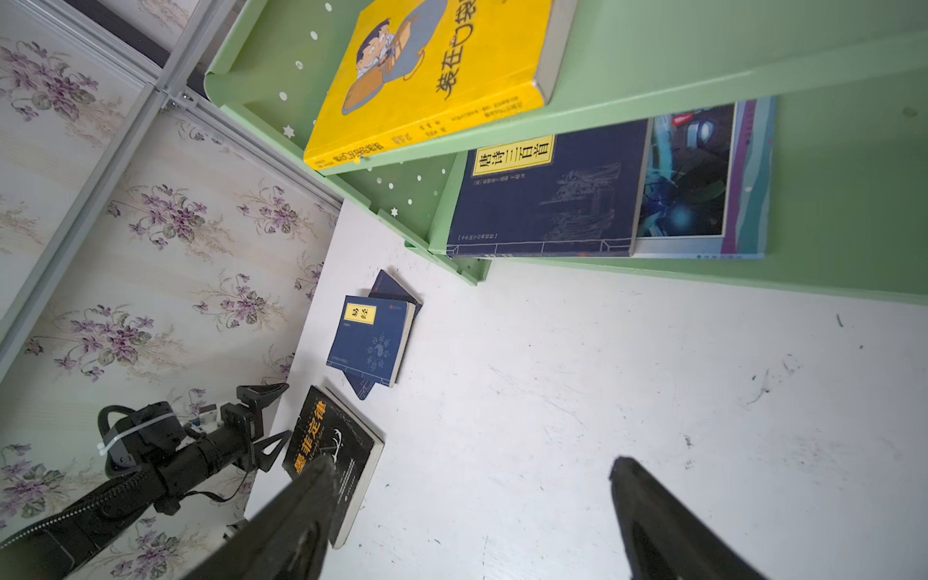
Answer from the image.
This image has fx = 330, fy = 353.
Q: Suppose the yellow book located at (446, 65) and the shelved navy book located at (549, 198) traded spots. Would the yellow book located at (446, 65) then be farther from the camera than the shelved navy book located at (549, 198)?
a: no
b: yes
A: b
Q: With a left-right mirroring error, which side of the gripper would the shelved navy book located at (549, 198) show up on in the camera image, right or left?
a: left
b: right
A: a
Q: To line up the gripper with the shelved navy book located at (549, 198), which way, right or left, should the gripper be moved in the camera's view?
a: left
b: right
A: b
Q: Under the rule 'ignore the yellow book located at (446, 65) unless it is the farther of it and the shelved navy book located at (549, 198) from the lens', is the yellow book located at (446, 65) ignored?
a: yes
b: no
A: a
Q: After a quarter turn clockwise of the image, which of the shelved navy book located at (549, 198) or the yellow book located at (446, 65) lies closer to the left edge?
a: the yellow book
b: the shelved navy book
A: b
